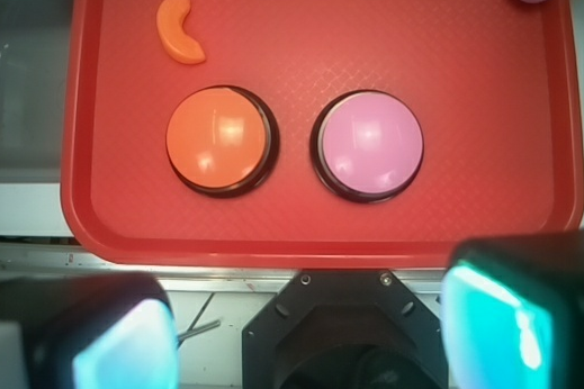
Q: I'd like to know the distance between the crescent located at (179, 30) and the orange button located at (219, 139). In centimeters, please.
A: 10.0 cm
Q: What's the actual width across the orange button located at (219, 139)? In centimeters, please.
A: 8.0 cm
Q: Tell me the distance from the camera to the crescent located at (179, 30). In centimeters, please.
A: 29.1 cm
